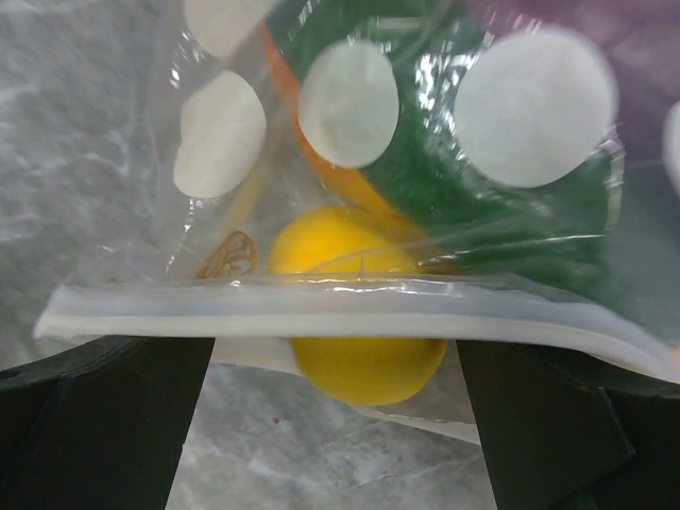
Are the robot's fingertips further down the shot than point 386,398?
no

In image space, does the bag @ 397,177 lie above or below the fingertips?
above

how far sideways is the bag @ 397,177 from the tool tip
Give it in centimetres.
right by 2 centimetres

